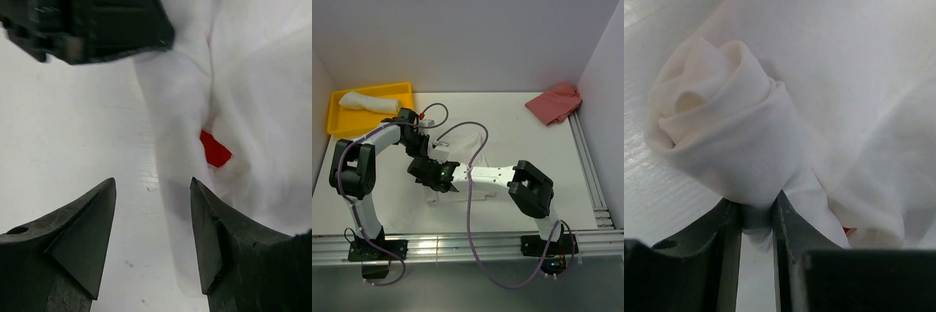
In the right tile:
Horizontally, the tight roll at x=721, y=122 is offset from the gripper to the left.
